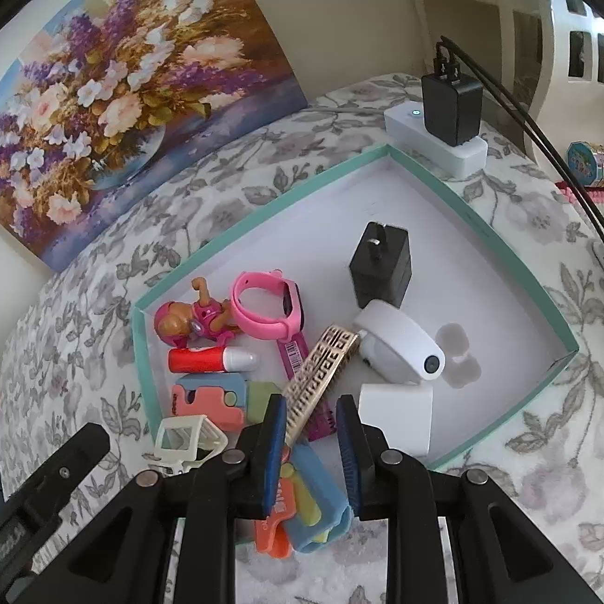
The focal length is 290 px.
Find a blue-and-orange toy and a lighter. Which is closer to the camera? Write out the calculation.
Blue-and-orange toy: at (301, 502), depth ≈ 13.4 cm
Lighter: at (320, 372), depth ≈ 17.0 cm
Depths: 13.4 < 17.0
Closer to the camera: blue-and-orange toy
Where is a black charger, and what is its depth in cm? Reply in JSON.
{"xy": [380, 274], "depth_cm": 15.1}
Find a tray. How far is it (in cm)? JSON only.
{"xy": [255, 231], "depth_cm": 24.5}
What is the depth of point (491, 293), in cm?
17.4
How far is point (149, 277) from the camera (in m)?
0.299
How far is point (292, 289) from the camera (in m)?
0.203
